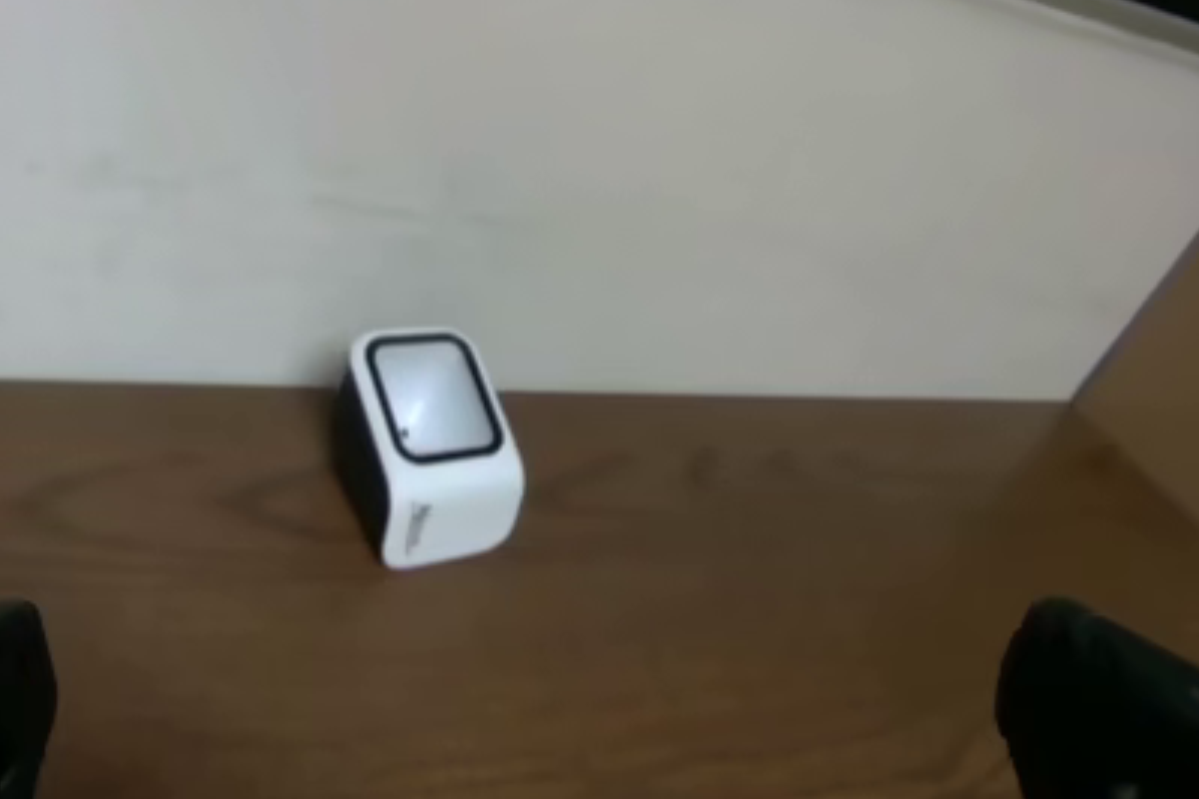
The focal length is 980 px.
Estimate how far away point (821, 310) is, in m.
0.793
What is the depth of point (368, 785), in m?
0.447
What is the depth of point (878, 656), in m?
0.626
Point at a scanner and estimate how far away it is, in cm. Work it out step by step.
Position in the image: (431, 449)
Endpoints: (381, 332), (463, 558)
Span in pixels = √((463 − 381)² + (558 − 332)²) = 240 px
Actual span ≈ 14.0 cm
Distance from the camera = focal length × actual span ÷ span in pixels = 980 × 14.0 ÷ 240 = 57.2 cm
